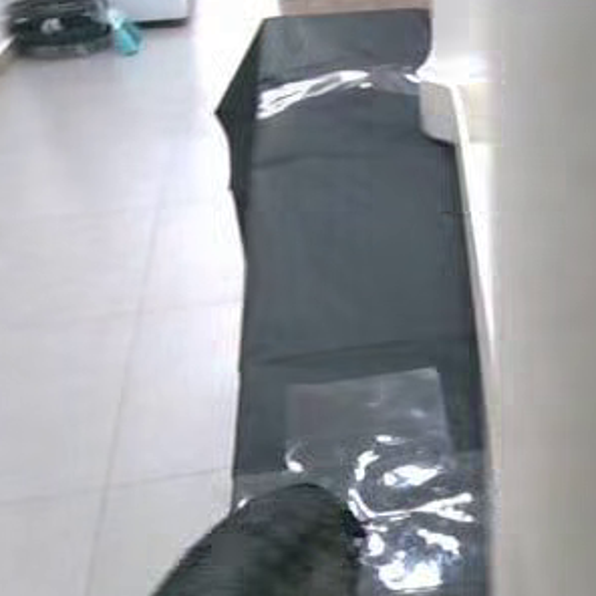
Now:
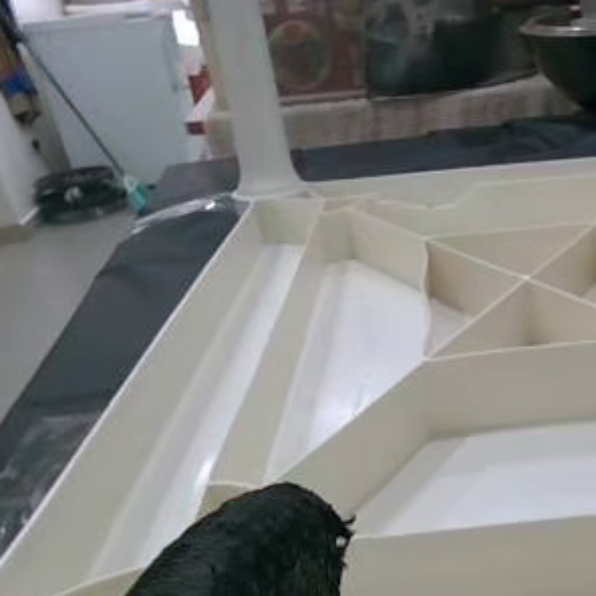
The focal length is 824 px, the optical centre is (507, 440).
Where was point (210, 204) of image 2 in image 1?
[366, 82]
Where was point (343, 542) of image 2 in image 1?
on the gripper
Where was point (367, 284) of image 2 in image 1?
out of view
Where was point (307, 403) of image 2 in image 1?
out of view
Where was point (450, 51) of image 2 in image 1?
out of view
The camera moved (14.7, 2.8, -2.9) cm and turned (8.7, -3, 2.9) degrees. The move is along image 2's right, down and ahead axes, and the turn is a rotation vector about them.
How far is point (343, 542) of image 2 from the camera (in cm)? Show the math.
Match in image 1: it moves with the camera, so can't triangulate
Depth by eye ≈ 10.2 cm
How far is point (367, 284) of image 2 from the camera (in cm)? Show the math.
Match in image 1: out of view, so can't triangulate
Depth by eye ≈ 45.3 cm
